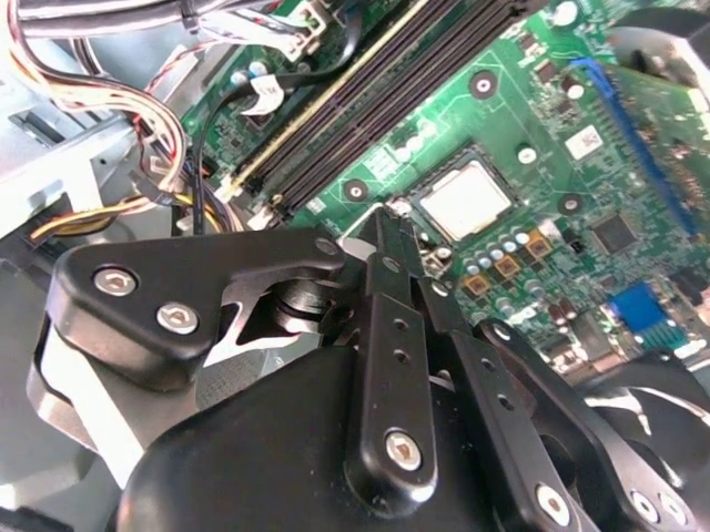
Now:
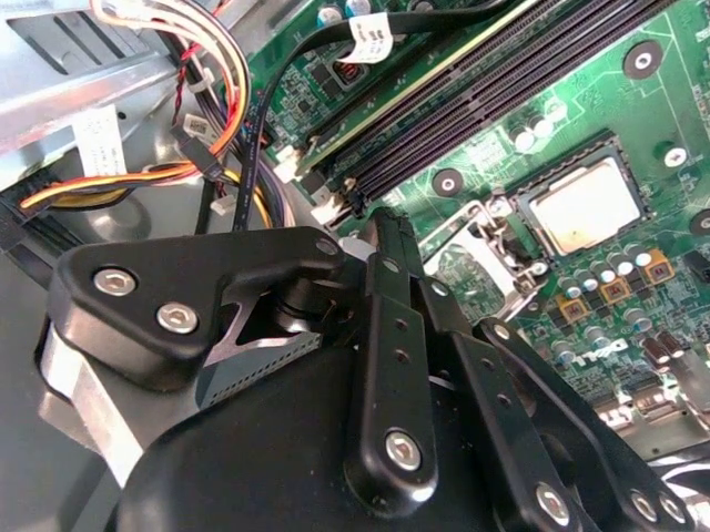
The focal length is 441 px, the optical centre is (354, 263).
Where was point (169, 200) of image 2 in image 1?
[148, 222]
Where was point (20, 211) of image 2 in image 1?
[31, 240]
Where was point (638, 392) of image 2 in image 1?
[553, 352]
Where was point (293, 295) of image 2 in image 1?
moved
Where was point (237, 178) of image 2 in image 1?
[191, 202]
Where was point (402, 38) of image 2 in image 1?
[291, 90]
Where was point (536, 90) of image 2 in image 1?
[402, 116]
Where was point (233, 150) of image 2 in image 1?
[186, 180]
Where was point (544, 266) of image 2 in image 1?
[447, 250]
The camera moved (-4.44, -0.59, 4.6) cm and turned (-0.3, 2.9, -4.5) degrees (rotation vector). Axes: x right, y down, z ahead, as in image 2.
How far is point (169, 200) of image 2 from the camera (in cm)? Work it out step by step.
Match in image 1: (148, 222)
Lens distortion: small
Corrected for the turn = (148, 222) rotated by (0.3, -2.9, 4.5) degrees = (124, 201)
Disparity in x = 124 - 169 = -45 px
Pixels from centre = 124 - 354 = -230 px
Depth = (focal length · move right - pixels from centre · move ahead) / disparity = (441 · (-4.44) - (-230) · 4.6) / (-45) = (-1958.04 - (-1058)) / (-45) = -900.04 / (-45) = 20.0 cm
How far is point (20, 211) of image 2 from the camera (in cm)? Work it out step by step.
Match in image 1: (31, 240)
Lens distortion: small
Corrected for the turn = (31, 240) rotated by (0.3, -2.9, 4.5) degrees = (-2, 210)
Disparity in x = -2 - 20 = -22 px
Pixels from centre = -2 - 354 = -356 px
Depth = (focal length · move right - pixels from centre · move ahead) / disparity = (441 · (-4.44) - (-356) · 4.6) / (-22) = (-1958.04 - (-1637.6)) / (-22) = -320.44 / (-22) = 14.6 cm
